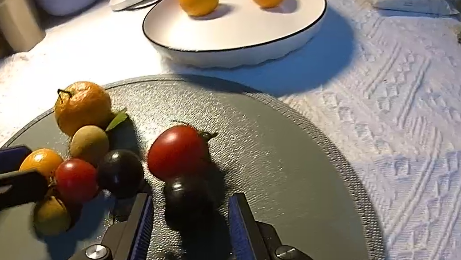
Suppose you trimmed away the right half of the picture. Would most of the dark round fruit seen at (121, 172) remain? Return JSON.
Answer:
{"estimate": "yes"}
A puck slides from the dark round fruit seen at (121, 172) horizontally toward the left border of the image. Will it go over the image's central vertical line? Return JSON.
Answer:
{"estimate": "no"}
